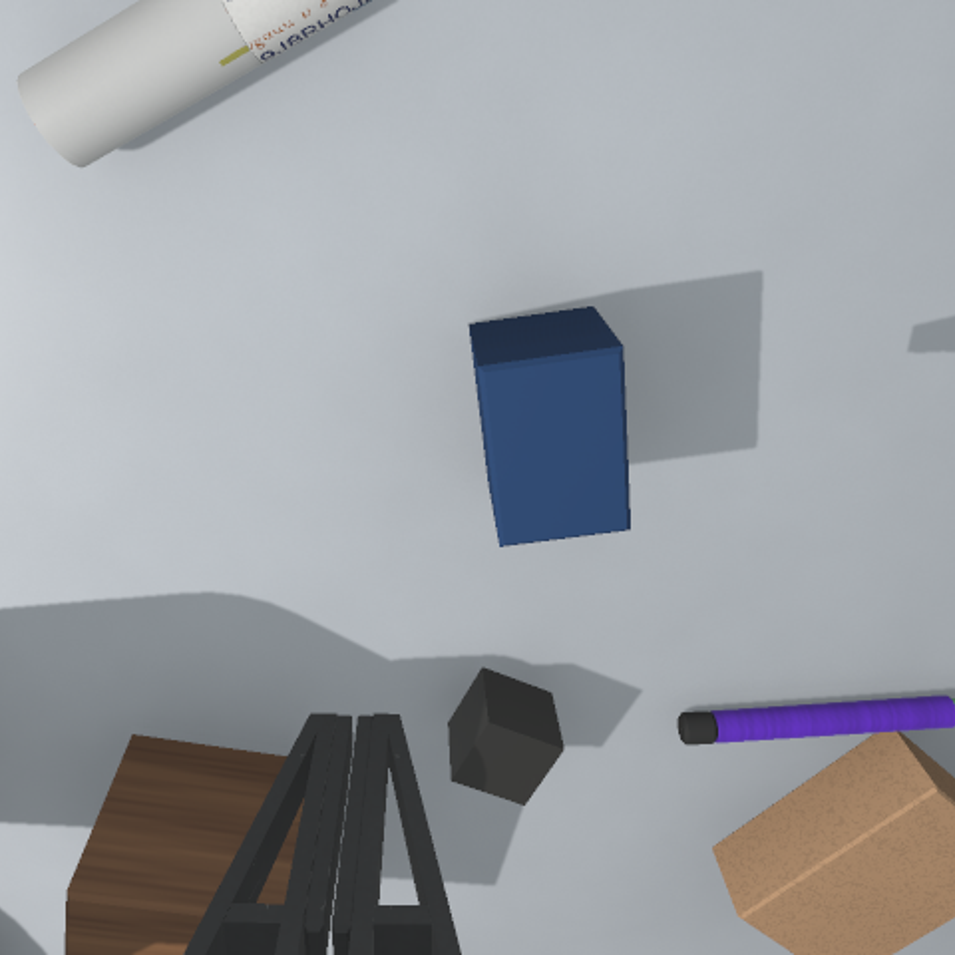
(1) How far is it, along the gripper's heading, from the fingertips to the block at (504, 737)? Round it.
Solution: approx. 8 cm
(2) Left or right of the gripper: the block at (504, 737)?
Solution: right
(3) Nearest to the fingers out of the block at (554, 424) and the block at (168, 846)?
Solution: the block at (554, 424)
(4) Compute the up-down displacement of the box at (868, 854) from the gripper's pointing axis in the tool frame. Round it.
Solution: down 11 cm
